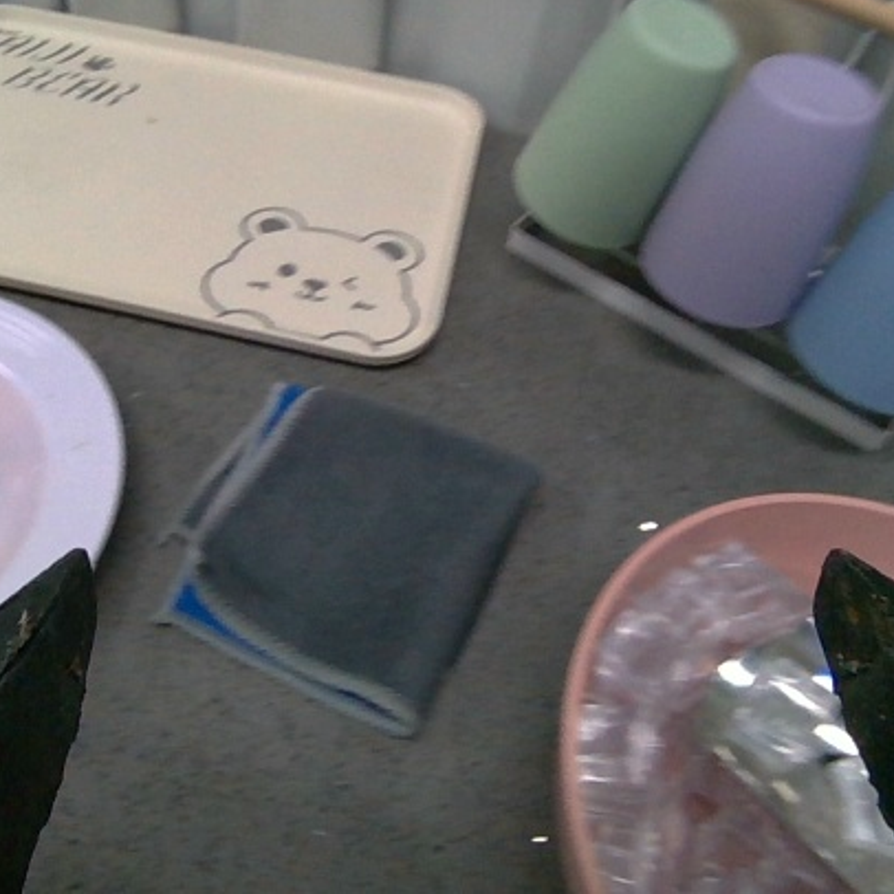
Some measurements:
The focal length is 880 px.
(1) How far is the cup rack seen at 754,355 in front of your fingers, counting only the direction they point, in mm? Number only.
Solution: 332
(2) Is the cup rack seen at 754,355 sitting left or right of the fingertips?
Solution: right
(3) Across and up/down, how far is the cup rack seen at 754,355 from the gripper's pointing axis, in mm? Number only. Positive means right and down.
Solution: 197, 153
